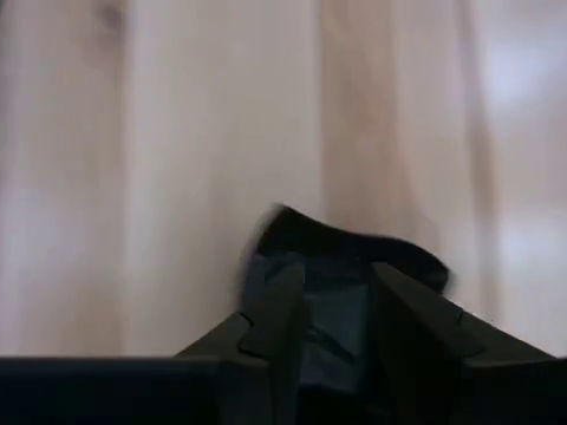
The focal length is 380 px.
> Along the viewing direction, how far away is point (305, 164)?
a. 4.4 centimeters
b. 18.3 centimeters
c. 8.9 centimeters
b
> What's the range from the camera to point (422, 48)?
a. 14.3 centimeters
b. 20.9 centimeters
b
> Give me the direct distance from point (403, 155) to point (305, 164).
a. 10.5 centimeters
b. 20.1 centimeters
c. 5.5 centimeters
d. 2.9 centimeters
c
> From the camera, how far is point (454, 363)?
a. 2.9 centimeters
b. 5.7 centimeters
b
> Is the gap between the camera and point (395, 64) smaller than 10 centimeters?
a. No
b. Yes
a
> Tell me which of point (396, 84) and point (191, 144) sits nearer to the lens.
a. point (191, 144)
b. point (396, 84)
a
